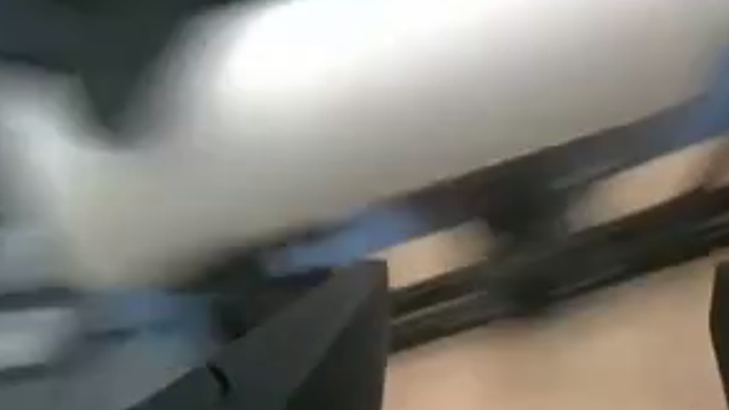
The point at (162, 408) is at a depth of 6.8 centimetres.
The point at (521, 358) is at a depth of 70.2 centimetres.
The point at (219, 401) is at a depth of 7.0 centimetres.
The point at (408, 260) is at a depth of 89.3 centimetres.
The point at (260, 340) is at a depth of 8.0 centimetres.
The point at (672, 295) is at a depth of 67.7 centimetres.
